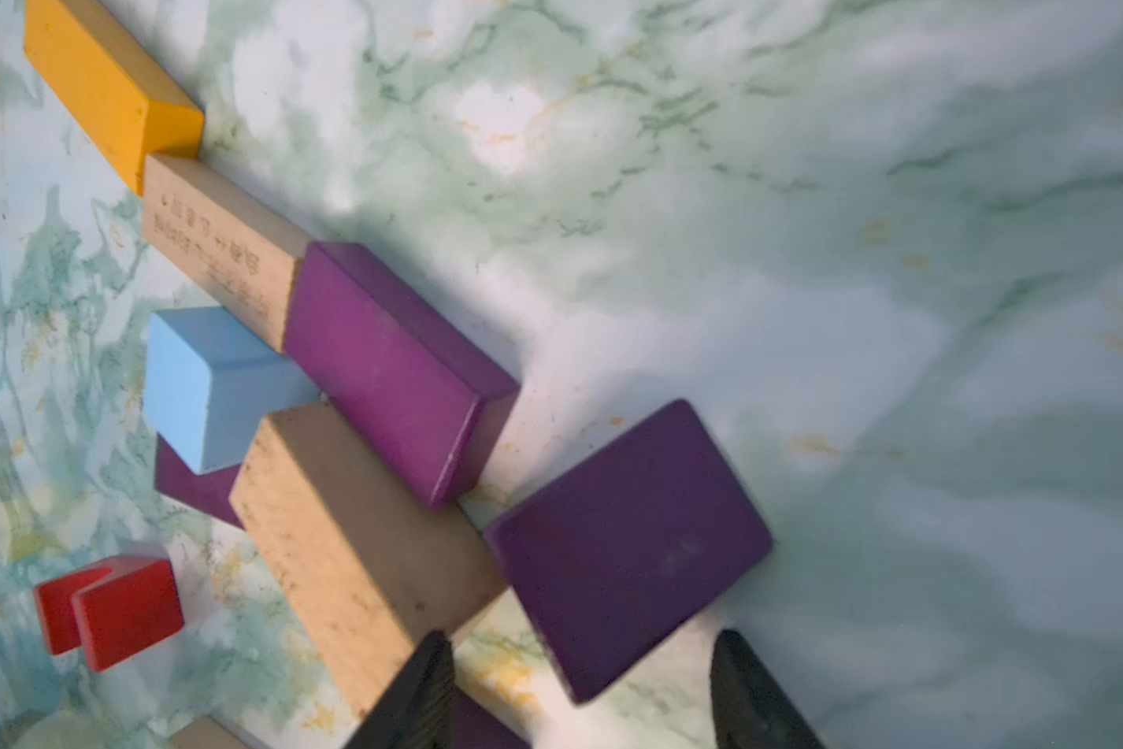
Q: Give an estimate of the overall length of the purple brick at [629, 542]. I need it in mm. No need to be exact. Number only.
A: 41
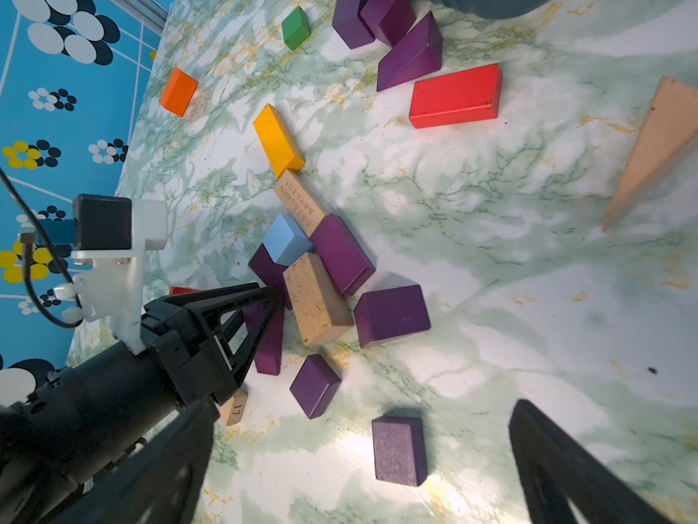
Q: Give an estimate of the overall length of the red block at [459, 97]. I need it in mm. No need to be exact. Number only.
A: 59
